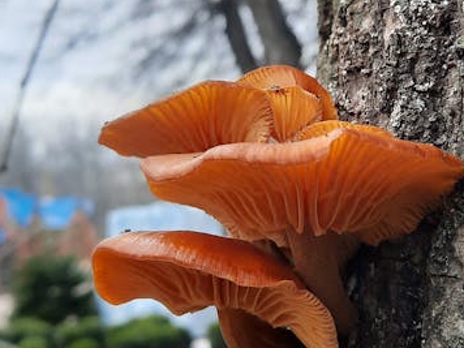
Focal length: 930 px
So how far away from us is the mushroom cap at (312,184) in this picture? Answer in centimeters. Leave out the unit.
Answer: 16.7
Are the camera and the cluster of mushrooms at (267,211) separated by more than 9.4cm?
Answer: Yes
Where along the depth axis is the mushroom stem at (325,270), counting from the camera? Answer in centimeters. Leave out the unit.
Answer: 18.8
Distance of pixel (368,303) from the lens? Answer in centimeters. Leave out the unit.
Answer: 19.3
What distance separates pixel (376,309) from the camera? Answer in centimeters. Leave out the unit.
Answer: 19.1
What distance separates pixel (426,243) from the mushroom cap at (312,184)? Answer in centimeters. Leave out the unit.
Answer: 3.3
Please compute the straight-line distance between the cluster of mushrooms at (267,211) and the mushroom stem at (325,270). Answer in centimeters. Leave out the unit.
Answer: 1.9
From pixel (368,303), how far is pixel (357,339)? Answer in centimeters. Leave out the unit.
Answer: 0.8
